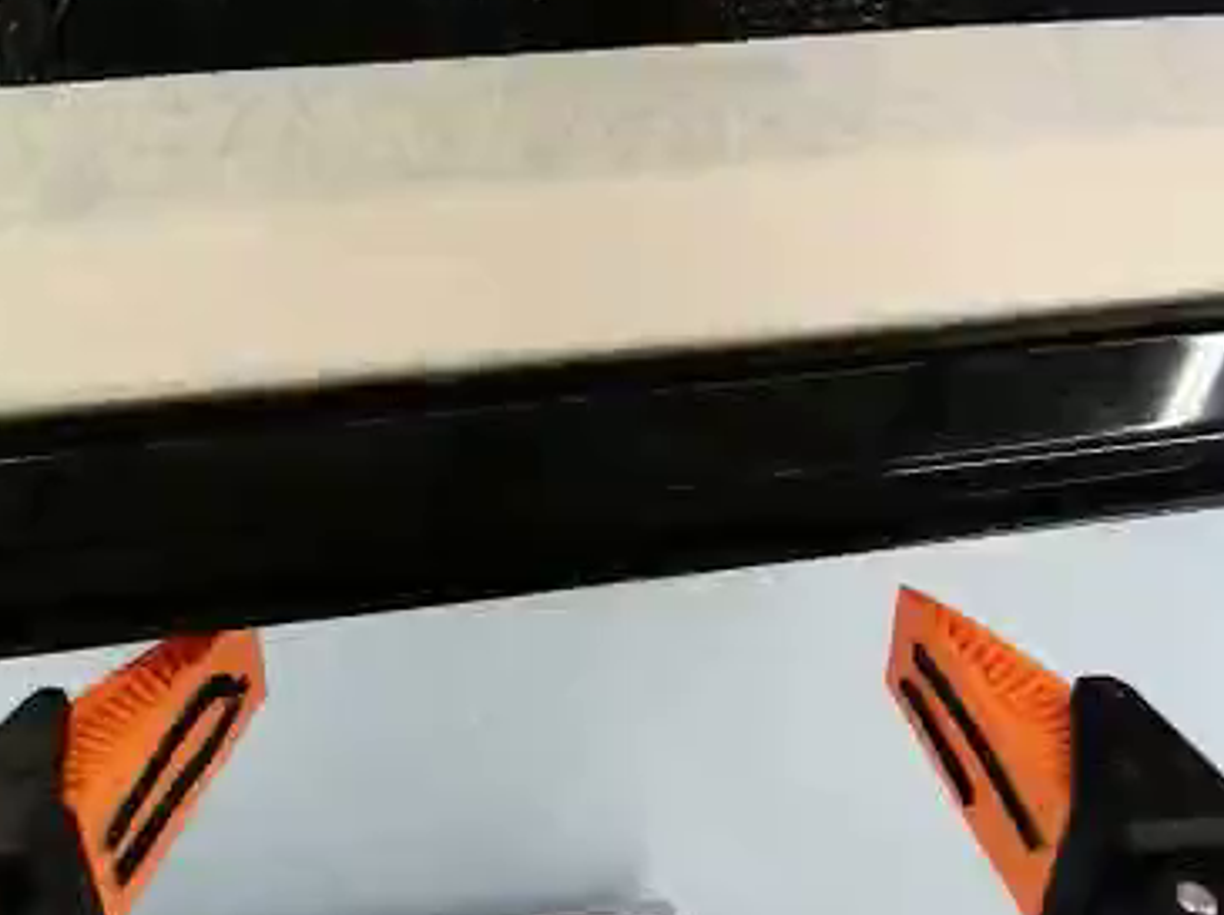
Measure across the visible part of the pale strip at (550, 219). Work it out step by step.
Actual span ≈ 4.9 cm
Edges: (535, 58), (563, 355)
Apparent span = √((563 − 535)² + (355 − 58)²) = 298 px
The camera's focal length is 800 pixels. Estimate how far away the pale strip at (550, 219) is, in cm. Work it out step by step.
Distance = focal length × actual span / apparent span = 800 × 4.9 / 298 = 13.2 cm
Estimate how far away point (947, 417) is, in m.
0.143
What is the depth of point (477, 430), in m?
0.136
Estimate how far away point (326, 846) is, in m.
0.892
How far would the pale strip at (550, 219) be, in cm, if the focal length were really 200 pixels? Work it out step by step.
Distance = focal length × actual span / apparent span = 200 × 4.9 / 298 = 3.3 cm
